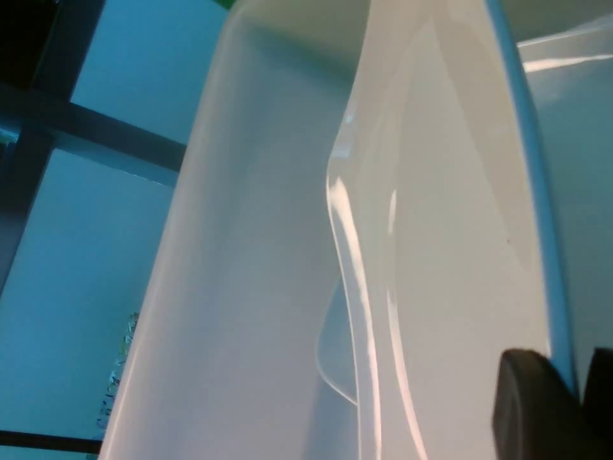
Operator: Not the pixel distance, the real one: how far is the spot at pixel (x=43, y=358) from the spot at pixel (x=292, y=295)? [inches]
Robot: My estimate is 52.6 inches.
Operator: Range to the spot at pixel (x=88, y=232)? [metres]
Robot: It's roughly 1.623 metres from the lens.
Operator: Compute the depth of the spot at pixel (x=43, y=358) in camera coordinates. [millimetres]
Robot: About 1579 millimetres.
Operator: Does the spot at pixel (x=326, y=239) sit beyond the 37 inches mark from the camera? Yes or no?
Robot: No
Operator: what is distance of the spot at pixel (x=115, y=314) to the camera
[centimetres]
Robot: Estimated at 164.9 centimetres.
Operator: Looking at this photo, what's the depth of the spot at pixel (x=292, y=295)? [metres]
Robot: 0.461 metres from the camera.
